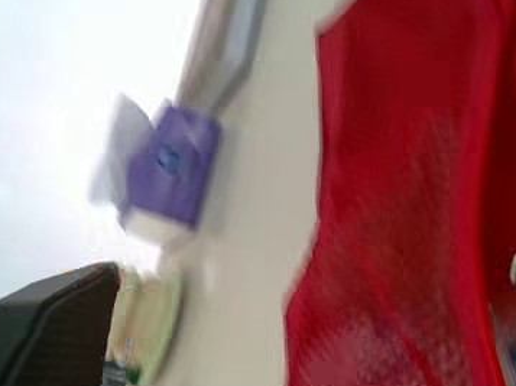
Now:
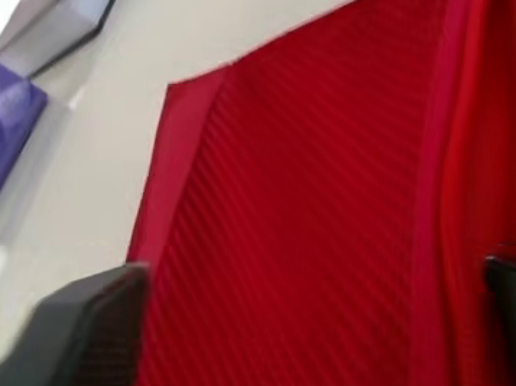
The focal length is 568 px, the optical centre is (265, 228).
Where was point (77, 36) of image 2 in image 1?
[230, 76]
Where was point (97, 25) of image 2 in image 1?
[244, 66]
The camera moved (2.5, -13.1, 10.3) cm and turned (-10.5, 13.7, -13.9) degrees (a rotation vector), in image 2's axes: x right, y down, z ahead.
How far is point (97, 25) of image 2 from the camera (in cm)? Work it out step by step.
In image 1: (244, 66)
Lens distortion: small
With the camera's turn undone = (244, 66) rotated by (10.5, -13.7, 13.9) degrees = (157, -79)
Shift in y = -79 - 25 = -104 px
Pixels from centre = -79 - 228 = -307 px
Depth = (focal length * move down - pixels from centre * move ahead) / shift = (568 * (-13.1) - (-307) * 10.3) / (-104) = (-7440.8 - (-3162.1)) / (-104) = -4278.7 / (-104) = 41.1 cm
